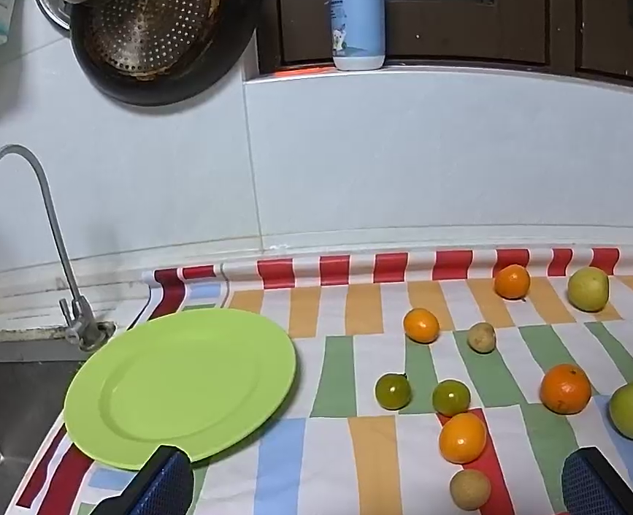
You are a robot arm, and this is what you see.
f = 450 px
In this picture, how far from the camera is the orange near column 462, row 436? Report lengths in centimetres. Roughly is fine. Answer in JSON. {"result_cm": 27}
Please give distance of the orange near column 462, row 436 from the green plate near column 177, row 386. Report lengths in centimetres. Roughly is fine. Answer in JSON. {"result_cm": 25}
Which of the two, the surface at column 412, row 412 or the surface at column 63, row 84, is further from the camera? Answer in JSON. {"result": "surface at column 63, row 84"}
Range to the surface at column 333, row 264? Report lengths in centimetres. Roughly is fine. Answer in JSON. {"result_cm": 52}
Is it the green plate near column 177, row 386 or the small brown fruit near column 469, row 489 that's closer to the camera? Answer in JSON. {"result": "small brown fruit"}
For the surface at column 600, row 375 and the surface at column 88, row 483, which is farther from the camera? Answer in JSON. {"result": "surface at column 600, row 375"}
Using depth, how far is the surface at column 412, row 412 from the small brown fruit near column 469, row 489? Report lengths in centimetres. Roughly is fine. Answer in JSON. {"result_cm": 10}
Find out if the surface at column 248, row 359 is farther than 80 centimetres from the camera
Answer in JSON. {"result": false}
